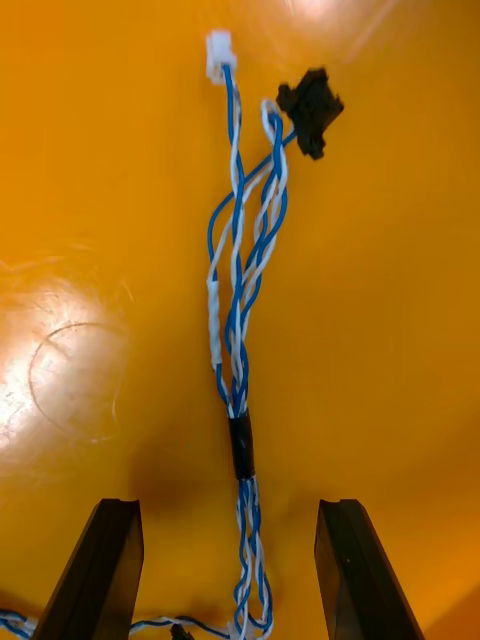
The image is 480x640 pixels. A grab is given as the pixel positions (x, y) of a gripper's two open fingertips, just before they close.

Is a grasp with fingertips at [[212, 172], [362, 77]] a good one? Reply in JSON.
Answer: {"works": true}

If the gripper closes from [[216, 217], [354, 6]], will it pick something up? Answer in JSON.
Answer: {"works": false, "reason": "slips"}

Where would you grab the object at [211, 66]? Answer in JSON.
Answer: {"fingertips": [[191, 166], [378, 76]]}

